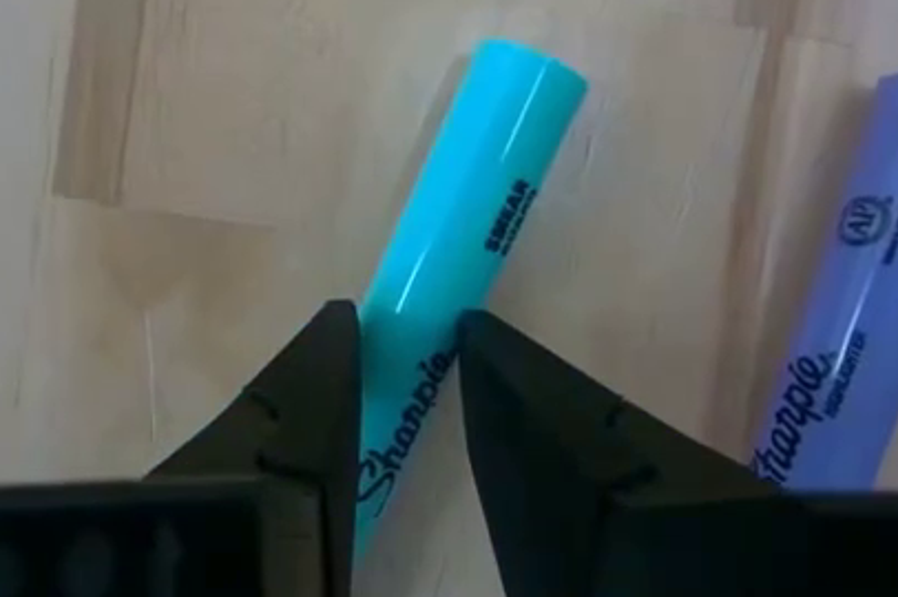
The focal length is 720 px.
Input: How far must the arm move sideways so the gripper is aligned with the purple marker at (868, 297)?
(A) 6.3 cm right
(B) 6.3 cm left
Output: A
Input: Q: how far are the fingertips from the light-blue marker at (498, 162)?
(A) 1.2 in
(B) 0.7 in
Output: A
